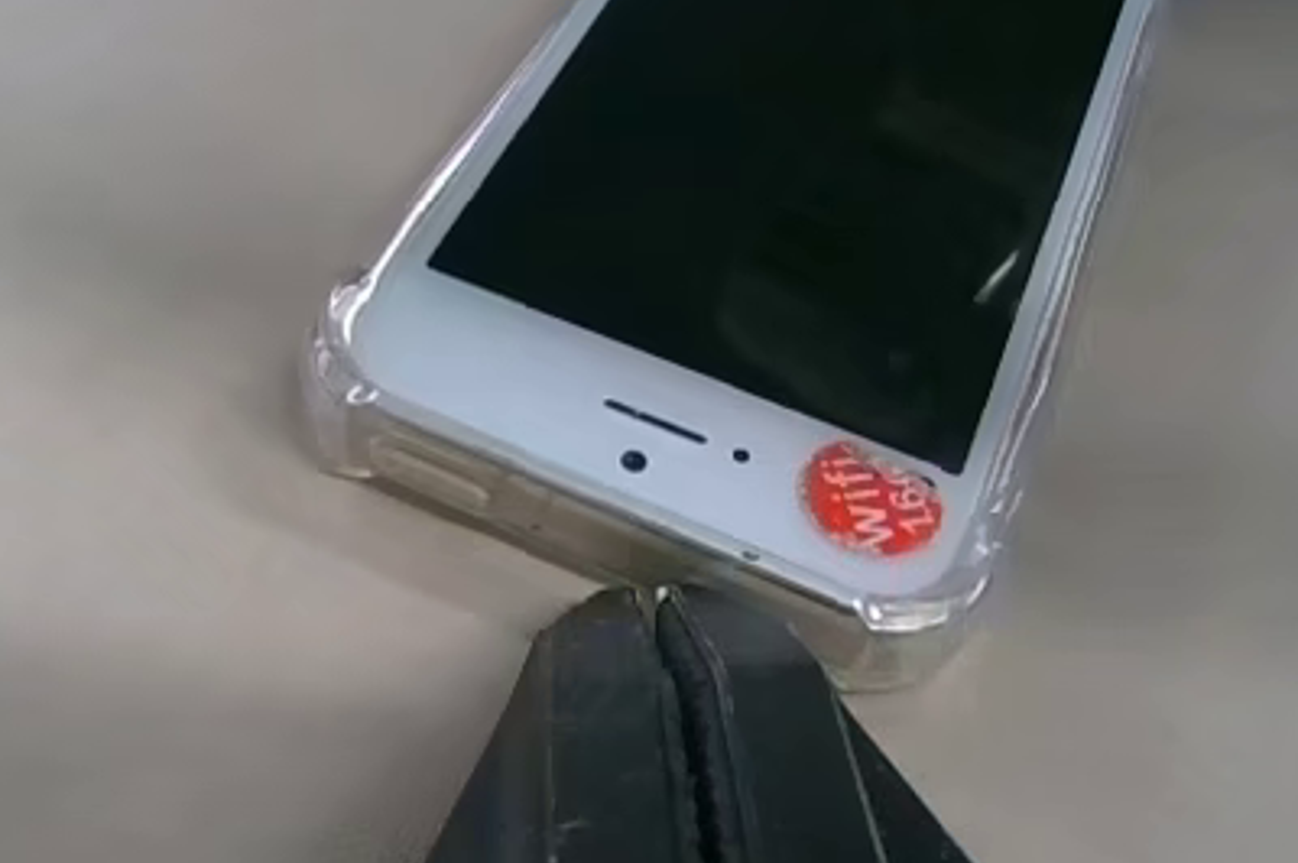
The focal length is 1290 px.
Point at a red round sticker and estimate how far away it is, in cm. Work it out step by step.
Pixel: (871, 498)
Opposite edges: (803, 475), (935, 538)
Size in pixels = sqrt((935 - 803)**2 + (538 - 475)**2) = 146 px
Real size ~ 1.2 cm
Depth = focal length * real size / size in pixels = 1290 * 1.2 / 146 = 10.6 cm
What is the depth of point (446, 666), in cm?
10.5
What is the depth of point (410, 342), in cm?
10.9
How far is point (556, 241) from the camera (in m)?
0.12
